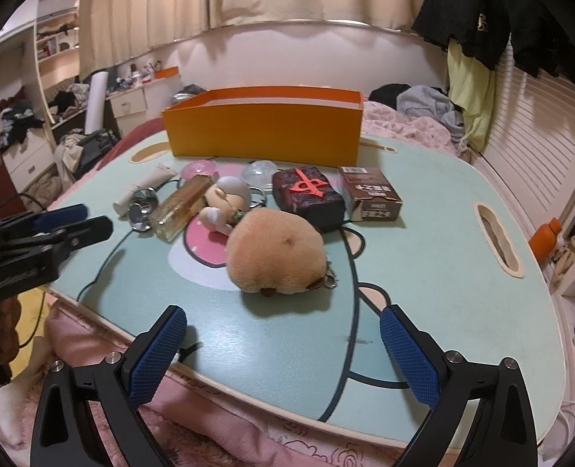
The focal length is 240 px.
(1) Camera-to-brown carton at (368, 198) range (inches)? Number only.
Solution: 6.3
(2) Work out how far the brown carton at (368, 198) is from the dark red block at (307, 195). (Unit: inches) Number only.
Solution: 1.8
(3) Identify whichever of the surface at (409, 350) and the surface at (336, 257) lies farther from the camera.
Solution: surface at (336, 257)
(4) Camera-to-surface at (272, 190) range (inches)? Number only.
Solution: 7.4
(5) Tell me how far into the scene the surface at (317, 62) sits, measured from the camera. (Unit: inches) Number only.
Solution: 46.2
(6) distance from camera to the surface at (107, 103) (inches)? Number only.
Solution: 46.0
(7) Verify: the dark red block at (307, 195) has smaller depth from the camera than the surface at (147, 368). Yes or no?
Solution: no
